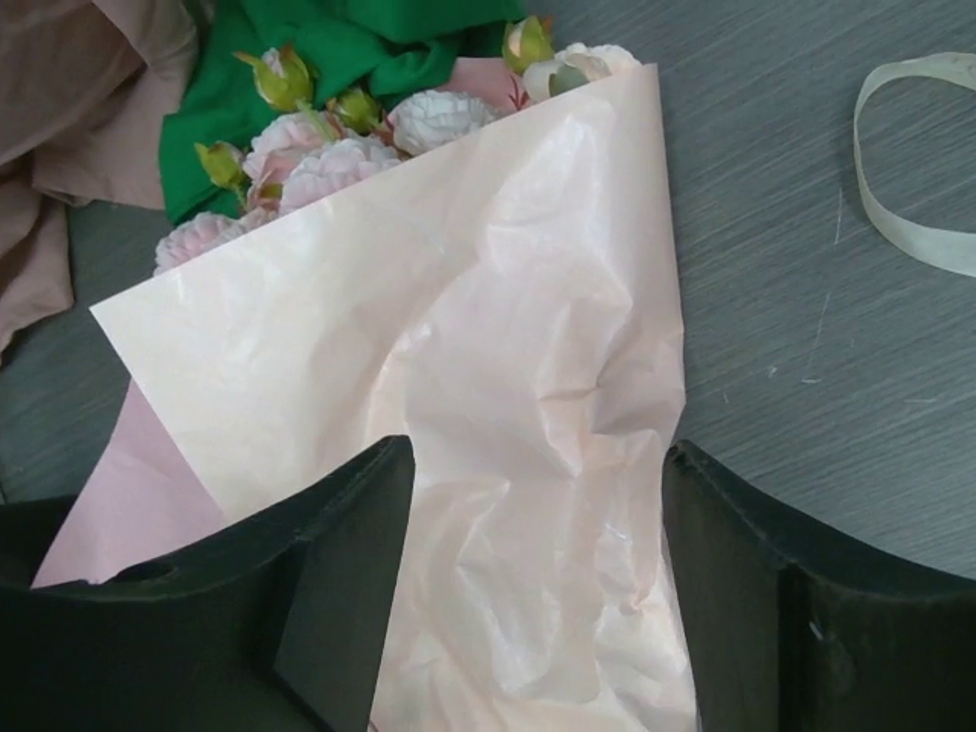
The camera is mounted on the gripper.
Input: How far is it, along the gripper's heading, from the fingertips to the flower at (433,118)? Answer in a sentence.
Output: The approach depth from the fingertips to the flower at (433,118) is about 22 centimetres.
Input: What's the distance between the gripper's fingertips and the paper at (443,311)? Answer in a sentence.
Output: The Euclidean distance from the gripper fingertips to the paper at (443,311) is 16 centimetres.
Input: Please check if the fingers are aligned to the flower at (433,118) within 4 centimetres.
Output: Nope.
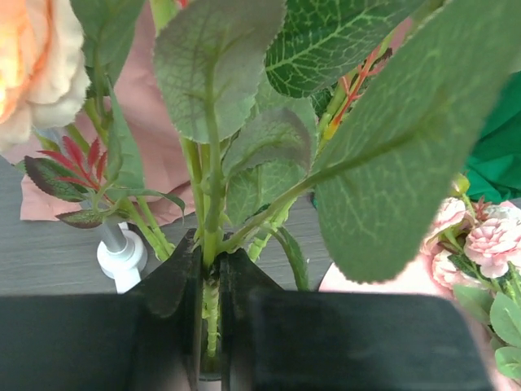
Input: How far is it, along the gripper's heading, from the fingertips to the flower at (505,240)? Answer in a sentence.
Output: The approach depth from the fingertips to the flower at (505,240) is about 11 centimetres.
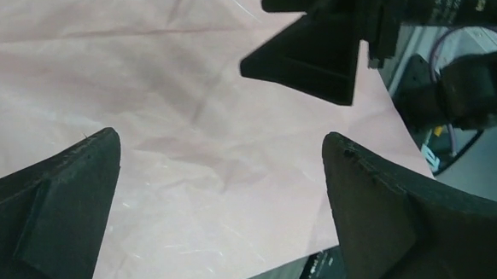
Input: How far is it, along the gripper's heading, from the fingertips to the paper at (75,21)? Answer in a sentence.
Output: The approach depth from the fingertips to the paper at (75,21) is about 21 centimetres.
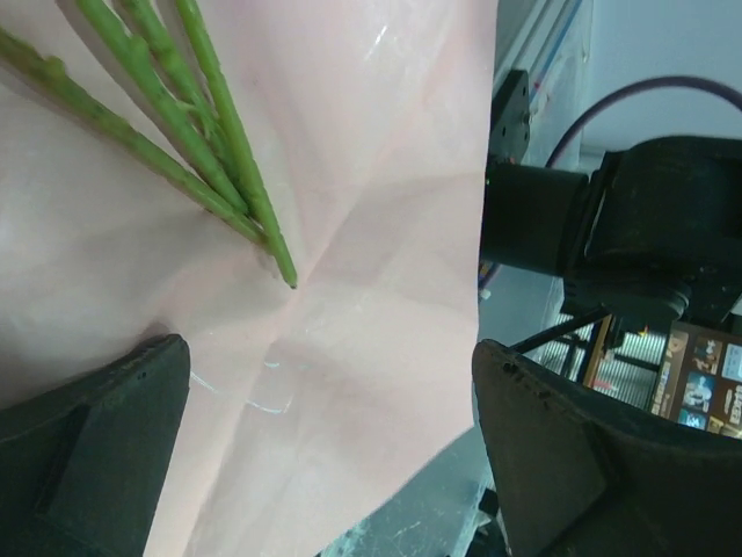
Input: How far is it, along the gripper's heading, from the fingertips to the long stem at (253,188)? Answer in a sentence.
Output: The approach depth from the fingertips to the long stem at (253,188) is about 3 centimetres.
